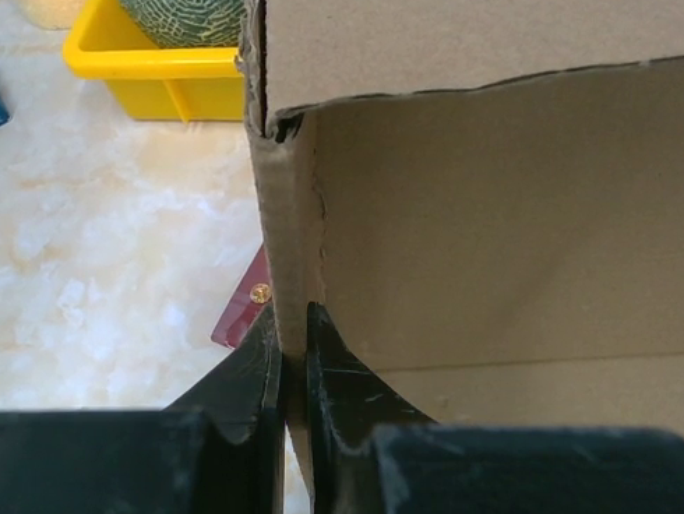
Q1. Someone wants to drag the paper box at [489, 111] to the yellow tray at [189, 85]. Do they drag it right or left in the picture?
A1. Left.

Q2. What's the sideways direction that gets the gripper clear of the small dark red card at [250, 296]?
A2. Right.

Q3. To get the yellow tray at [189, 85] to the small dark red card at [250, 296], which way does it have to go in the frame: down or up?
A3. Down.

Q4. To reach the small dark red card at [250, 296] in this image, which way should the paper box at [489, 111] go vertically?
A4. Down.

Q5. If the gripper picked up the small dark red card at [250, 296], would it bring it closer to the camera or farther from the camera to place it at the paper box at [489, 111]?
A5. Closer.

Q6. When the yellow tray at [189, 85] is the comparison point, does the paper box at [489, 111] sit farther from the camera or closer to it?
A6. Closer.

